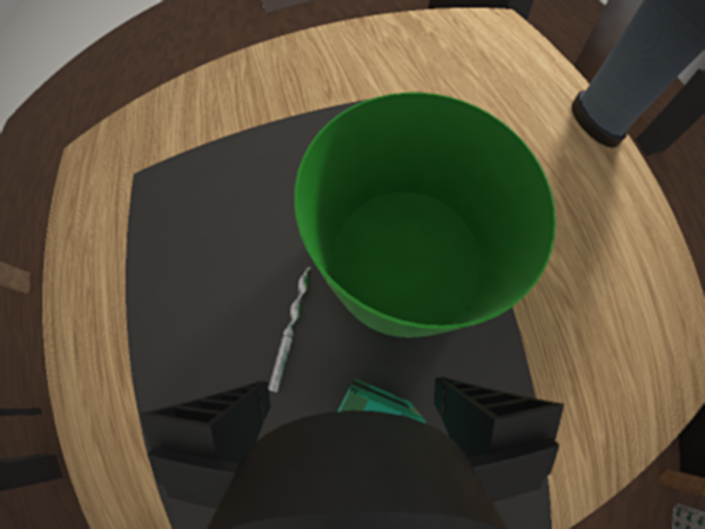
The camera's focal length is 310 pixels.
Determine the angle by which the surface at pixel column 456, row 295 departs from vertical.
90 deg
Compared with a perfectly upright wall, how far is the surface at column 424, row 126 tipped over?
1 deg
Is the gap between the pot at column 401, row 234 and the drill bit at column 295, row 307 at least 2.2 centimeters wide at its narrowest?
nope
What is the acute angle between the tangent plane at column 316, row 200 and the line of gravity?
1 deg
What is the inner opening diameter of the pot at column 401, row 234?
13.5 centimeters
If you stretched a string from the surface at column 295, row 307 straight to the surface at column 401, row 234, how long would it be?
10.9 centimeters
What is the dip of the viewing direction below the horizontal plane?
73 deg
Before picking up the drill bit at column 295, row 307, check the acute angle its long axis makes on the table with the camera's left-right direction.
75 deg
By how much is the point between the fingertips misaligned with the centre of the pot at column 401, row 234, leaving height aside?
10.7 centimeters
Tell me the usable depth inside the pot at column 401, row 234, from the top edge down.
11.9 centimeters
